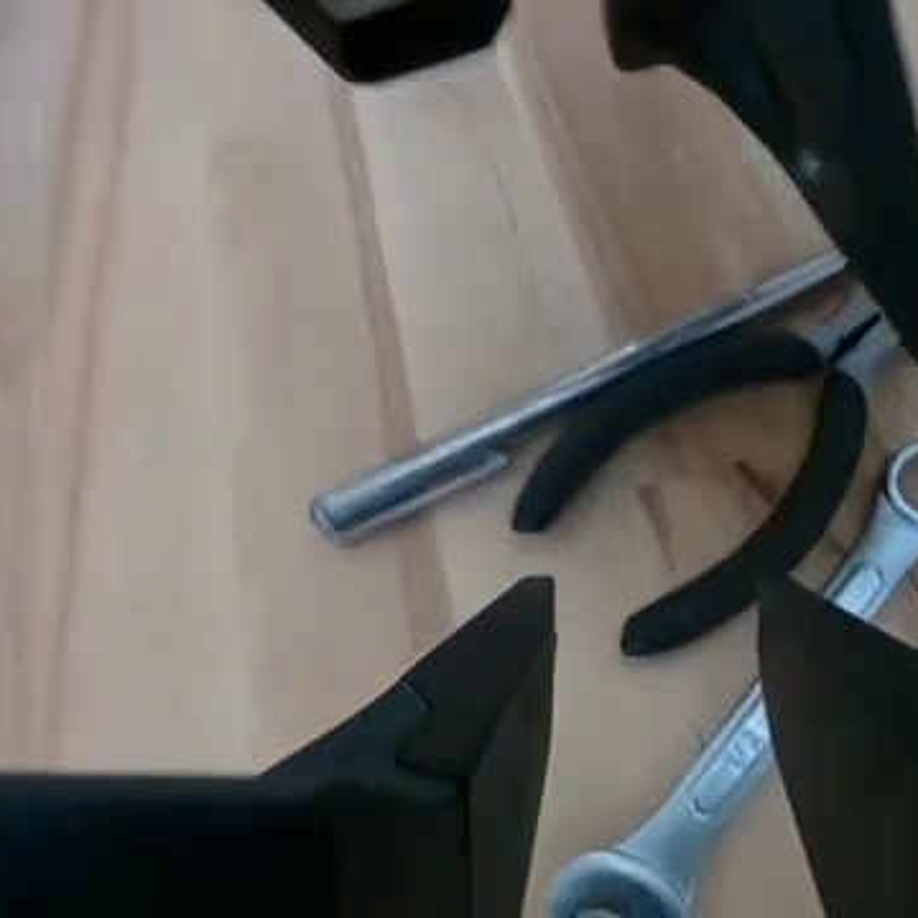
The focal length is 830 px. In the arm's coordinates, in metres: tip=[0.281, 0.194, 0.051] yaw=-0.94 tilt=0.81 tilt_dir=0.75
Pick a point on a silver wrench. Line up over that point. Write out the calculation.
Silver wrench: at (728, 768)
Spot straight below the gripper: (673, 687)
Error right in the image: about 0.009 m
Error up in the image: about -0.015 m
Image right, in the arm's axes = (cos(yaw), sin(yaw)) = (cos(-0.94), sin(-0.94)) = (0.590, -0.808)
Image up, in the arm's axes = (-sin(yaw), cos(yaw)) = (0.808, 0.590)
Move = error right * image right + error up * image up = 0.009 * (0.590, -0.808) + (-0.015) * (0.808, 0.590) = (-0.007, -0.016) m
Target = tip + move = (0.281, 0.194) + (-0.007, -0.016) = (0.274, 0.178) m
Length of the move = sqrt((-0.007)^2 + (-0.016)^2) = 0.017 m
Already lined up (within 0.02 m)? 0.017 < 0.02, so yes
